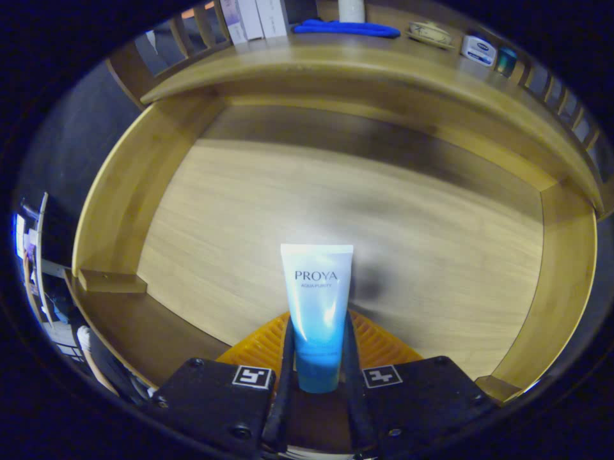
I need to know: is the spot at (304, 356) nearer the camera than the spot at (369, 229) is?
1: No
2: Yes
2
Guess how far the pale blue tube at (317, 300) is from the lens.
1: 65 mm
2: 122 mm
3: 230 mm
2
Estimate depth: the spot at (377, 239).
1: 257 mm
2: 173 mm
2
